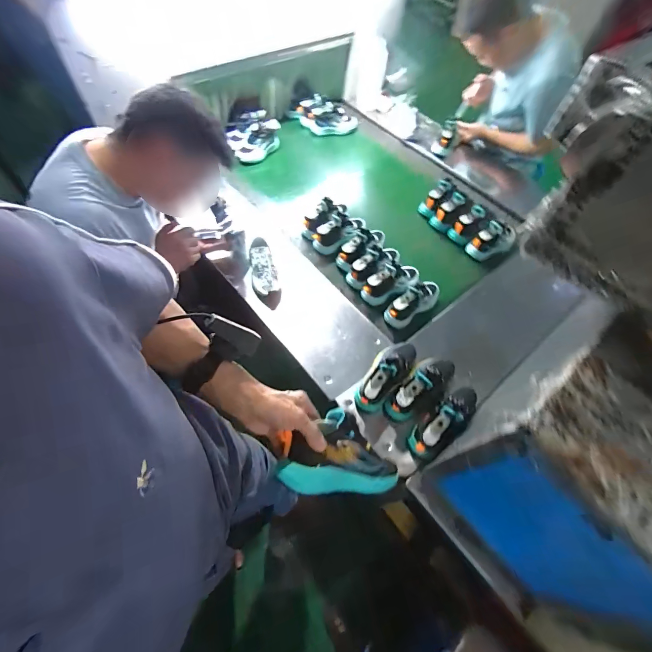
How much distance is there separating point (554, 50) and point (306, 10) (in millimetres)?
876

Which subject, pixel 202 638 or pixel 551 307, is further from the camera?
pixel 202 638

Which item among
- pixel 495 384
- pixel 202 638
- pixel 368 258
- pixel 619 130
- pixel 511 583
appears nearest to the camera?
pixel 619 130

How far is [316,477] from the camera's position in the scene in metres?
0.465

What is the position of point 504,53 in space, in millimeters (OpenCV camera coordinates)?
(650, -993, 1207)

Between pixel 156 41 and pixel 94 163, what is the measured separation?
0.576 metres

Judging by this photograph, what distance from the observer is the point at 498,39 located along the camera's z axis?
115.6 cm

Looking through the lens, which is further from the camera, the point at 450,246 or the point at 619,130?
the point at 450,246

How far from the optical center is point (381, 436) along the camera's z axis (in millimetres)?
801

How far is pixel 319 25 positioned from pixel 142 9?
65.5 cm

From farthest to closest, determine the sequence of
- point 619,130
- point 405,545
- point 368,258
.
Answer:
1. point 405,545
2. point 368,258
3. point 619,130

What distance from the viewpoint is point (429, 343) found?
0.965 meters

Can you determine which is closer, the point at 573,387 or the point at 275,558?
the point at 573,387

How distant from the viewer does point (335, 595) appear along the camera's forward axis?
1.224m

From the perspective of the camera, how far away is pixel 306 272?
108.4 centimetres

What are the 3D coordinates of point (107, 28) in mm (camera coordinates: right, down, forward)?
(-595, -810, 903)

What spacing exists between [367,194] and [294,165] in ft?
1.219

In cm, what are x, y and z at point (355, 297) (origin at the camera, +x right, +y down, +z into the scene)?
(9.2, -8.8, 102.3)

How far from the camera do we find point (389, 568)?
127.5cm

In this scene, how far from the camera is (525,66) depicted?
46.84 inches

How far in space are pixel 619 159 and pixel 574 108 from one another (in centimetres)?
13.4

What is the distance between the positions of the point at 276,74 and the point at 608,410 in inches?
60.58

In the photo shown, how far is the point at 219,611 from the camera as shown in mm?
1180
